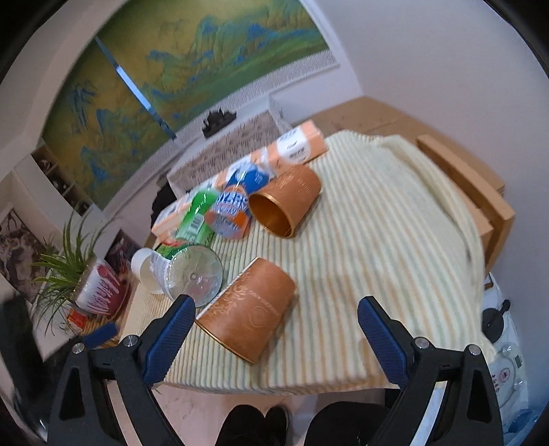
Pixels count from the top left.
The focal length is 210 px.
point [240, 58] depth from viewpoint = 1143 mm
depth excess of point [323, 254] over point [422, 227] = 49 mm
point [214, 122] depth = 1130 mm
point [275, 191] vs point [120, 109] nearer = point [275, 191]
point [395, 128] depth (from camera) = 846 mm
